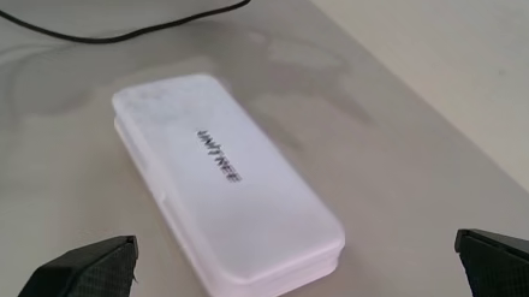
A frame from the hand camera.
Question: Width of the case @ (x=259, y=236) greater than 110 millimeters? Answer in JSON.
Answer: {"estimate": false}

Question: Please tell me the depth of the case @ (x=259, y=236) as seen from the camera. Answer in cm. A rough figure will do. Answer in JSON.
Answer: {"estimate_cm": 26}

